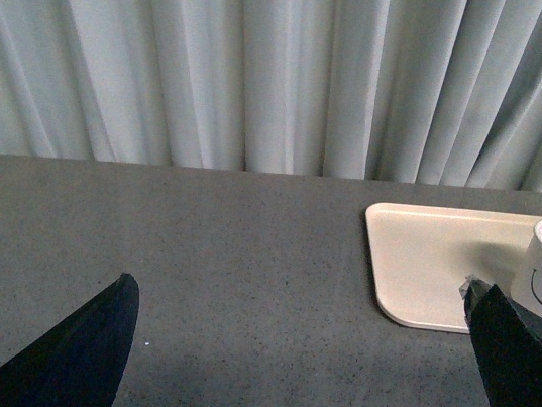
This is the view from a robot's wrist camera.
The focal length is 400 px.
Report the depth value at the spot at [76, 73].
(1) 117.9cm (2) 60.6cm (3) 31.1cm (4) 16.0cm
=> (2) 60.6cm
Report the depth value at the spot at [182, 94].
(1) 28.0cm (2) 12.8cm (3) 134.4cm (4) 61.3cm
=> (4) 61.3cm
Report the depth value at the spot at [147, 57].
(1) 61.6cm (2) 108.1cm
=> (1) 61.6cm
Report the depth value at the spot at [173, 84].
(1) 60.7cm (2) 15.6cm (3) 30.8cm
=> (1) 60.7cm
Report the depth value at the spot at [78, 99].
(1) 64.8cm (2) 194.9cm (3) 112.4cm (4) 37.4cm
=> (1) 64.8cm
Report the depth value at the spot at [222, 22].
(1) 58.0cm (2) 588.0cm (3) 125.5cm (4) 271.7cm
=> (1) 58.0cm
